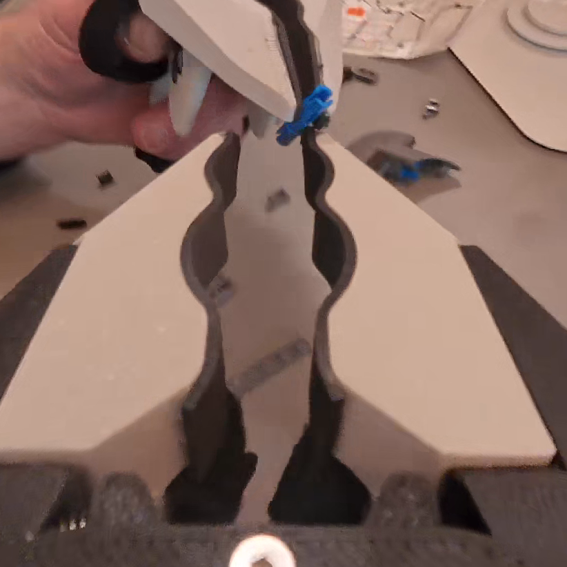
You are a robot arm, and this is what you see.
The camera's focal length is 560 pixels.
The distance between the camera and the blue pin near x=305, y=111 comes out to 12.6cm.
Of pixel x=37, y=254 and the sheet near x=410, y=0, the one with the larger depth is the sheet near x=410, y=0.
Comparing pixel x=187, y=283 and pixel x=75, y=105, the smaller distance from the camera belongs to pixel x=187, y=283.
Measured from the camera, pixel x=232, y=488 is 23.4cm away.
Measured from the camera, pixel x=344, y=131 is 33.7cm away.
